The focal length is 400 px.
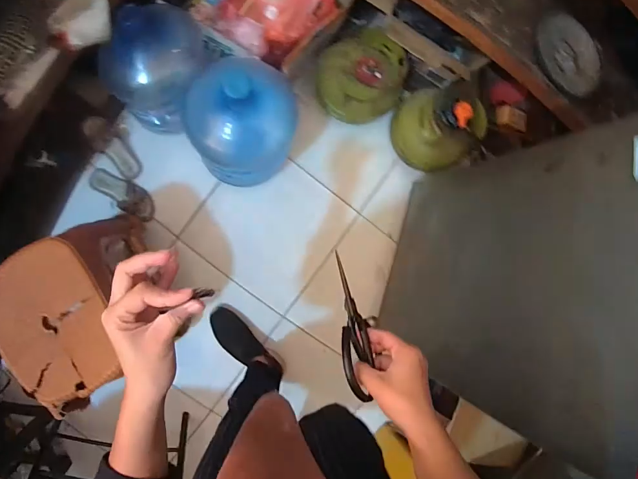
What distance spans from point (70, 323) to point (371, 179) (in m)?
0.988

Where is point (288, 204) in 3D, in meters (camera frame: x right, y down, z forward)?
(-0.118, -0.133, 1.521)

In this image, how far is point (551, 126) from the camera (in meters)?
1.335

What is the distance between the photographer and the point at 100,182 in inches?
43.17

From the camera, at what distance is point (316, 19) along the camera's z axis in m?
0.956

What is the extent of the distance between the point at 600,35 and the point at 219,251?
136.3 cm

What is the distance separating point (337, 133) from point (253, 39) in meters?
0.490

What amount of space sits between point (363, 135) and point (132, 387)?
1133mm

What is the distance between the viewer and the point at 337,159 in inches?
50.19

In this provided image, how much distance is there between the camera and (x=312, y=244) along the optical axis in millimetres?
1286

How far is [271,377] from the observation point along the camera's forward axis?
43.79 inches

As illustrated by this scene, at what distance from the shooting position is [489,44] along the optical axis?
81.5cm

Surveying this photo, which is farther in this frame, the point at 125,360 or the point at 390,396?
the point at 390,396

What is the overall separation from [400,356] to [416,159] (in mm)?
880

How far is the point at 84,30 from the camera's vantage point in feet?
2.030

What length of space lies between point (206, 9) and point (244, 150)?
0.534 m

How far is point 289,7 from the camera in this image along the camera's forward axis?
86.9cm

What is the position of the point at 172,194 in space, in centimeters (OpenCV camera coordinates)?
(-45.4, -13.4, 116.8)

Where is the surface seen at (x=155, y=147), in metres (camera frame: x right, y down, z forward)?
(-1.004, -0.548, 2.240)
